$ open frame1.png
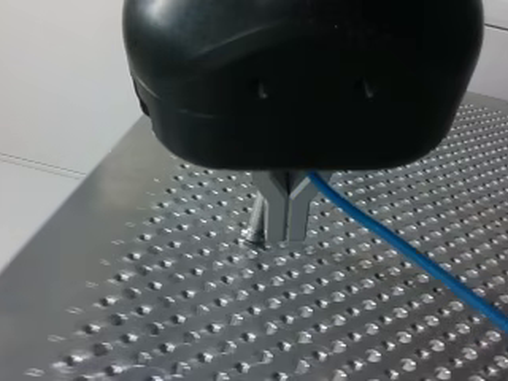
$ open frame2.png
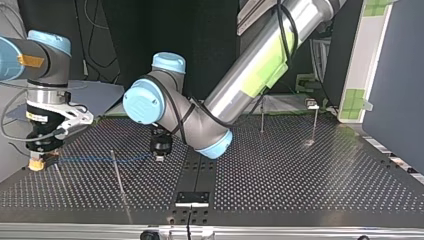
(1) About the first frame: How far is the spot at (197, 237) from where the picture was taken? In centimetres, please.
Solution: 32.7
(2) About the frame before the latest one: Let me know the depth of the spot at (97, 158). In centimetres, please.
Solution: 143.8
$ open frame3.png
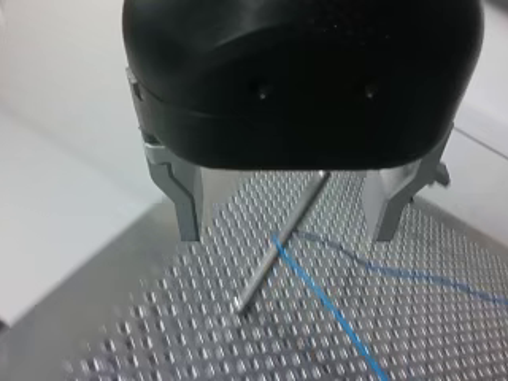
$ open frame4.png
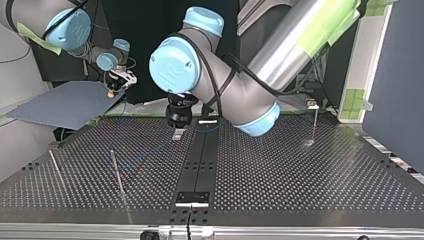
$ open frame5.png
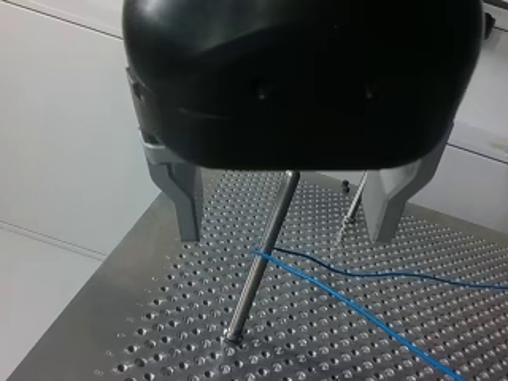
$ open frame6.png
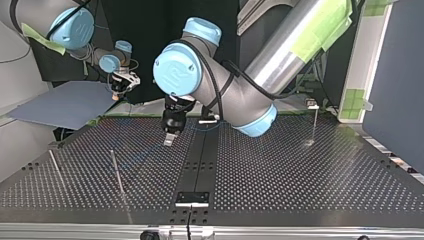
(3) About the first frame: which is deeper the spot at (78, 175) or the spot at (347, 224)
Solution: spot at (78, 175)
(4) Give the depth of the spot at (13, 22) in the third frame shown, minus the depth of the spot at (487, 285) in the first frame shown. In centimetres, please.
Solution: 115.4
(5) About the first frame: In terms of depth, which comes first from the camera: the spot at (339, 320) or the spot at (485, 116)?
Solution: spot at (339, 320)
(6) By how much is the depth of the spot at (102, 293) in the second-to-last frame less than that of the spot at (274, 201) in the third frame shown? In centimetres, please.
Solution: 21.0
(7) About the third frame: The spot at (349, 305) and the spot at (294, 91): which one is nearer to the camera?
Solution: spot at (294, 91)
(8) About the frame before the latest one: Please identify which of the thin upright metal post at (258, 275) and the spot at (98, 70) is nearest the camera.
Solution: thin upright metal post at (258, 275)
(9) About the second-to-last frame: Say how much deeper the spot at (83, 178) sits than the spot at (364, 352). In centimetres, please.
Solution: 98.6
